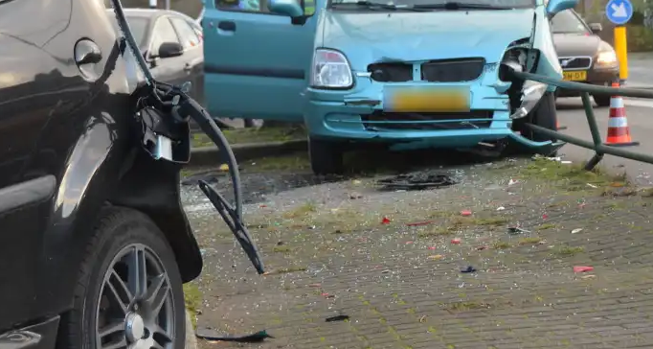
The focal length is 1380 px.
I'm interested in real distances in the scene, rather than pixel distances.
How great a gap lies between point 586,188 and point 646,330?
3.99m

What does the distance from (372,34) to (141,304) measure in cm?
656

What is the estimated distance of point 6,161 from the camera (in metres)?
3.55

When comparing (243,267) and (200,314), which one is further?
(243,267)

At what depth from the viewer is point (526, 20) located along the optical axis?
1080 cm

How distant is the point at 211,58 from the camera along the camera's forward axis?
38.5ft

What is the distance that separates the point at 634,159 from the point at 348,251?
97.4 inches

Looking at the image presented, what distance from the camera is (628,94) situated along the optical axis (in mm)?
9076

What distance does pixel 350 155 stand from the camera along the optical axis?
41.1ft

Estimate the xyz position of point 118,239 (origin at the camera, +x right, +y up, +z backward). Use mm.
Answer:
(-604, -187, -4066)

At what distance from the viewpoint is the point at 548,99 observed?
435 inches

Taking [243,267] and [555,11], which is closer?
[243,267]

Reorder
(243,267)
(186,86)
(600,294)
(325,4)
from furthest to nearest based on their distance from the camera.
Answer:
(325,4) > (243,267) > (600,294) > (186,86)

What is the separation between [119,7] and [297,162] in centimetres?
793

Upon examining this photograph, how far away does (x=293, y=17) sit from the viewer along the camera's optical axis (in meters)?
11.5

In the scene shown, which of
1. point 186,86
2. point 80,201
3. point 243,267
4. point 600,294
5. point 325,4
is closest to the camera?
point 80,201

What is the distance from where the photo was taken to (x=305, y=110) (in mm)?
10836

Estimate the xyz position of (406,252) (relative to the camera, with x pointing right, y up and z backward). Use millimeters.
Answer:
(428, -418, -7382)

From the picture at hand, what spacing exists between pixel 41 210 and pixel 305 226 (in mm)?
4928

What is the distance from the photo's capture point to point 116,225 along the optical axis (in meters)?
4.08

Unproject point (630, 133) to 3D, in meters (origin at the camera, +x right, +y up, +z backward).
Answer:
(3.11, 0.41, -13.92)

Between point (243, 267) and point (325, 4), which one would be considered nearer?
point (243, 267)

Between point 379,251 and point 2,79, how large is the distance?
13.5ft
